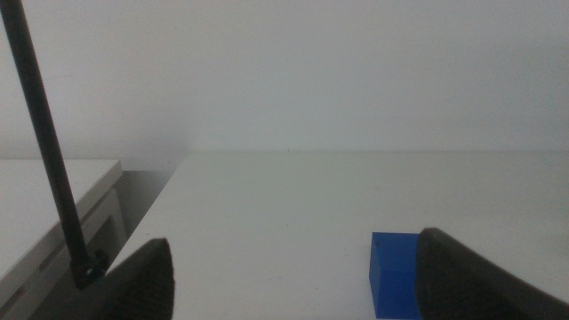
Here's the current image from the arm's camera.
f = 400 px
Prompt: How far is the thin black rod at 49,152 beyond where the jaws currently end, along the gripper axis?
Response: Close to 12.4 inches.

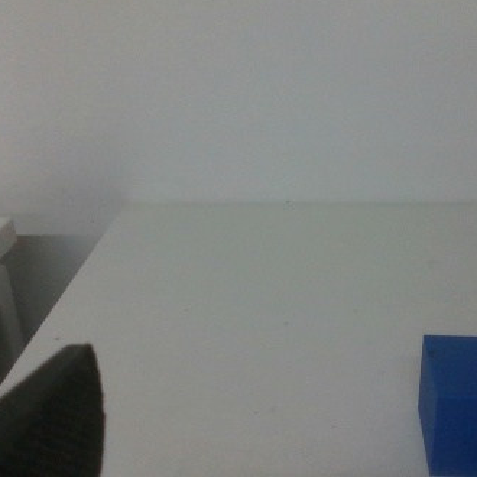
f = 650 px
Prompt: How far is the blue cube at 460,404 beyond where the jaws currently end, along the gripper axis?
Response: Close to 5.9 inches.

